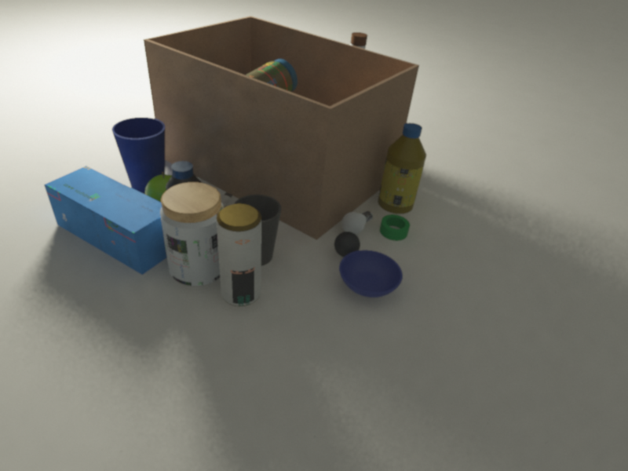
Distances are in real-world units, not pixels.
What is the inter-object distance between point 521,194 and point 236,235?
2.025 feet

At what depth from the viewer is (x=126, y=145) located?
729mm

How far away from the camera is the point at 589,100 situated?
1336mm

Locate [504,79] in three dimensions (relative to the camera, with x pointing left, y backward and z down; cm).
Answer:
(-59.0, -142.4, -48.3)

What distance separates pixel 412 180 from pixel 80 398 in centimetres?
56.4

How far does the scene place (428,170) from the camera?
93.7cm

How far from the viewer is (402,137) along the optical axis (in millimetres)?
748

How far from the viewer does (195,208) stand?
1.852 ft

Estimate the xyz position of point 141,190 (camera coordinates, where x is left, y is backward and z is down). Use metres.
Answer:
(0.297, -0.792, -0.078)

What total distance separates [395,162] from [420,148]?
0.04 meters

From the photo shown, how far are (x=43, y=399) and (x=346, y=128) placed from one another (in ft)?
1.62

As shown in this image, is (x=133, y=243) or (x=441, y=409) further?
(x=133, y=243)

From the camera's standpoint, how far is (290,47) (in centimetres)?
90.1

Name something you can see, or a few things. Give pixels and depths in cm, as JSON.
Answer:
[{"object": "box", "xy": [109, 217], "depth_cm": 61.7}, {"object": "cup", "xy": [141, 151], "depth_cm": 73.7}, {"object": "bowl", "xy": [370, 273], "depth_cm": 67.5}]

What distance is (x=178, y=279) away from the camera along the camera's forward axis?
62.3cm

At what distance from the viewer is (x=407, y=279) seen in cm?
67.7

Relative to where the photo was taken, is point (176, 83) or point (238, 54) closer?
point (176, 83)

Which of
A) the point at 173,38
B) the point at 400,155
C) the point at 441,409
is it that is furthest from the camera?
the point at 173,38
